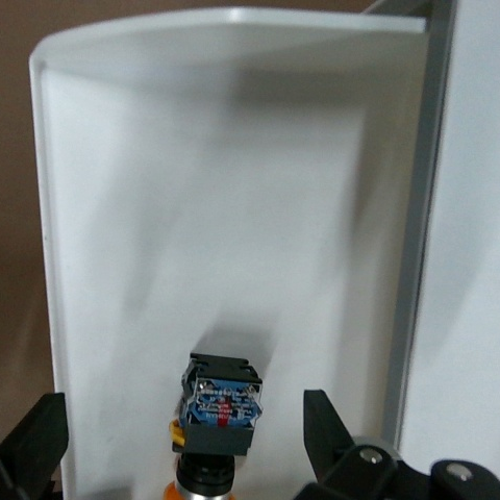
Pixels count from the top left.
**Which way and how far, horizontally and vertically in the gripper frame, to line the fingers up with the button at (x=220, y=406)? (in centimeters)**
right: 1.6cm and down: 3.7cm

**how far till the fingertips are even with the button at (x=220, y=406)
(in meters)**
about 0.064m

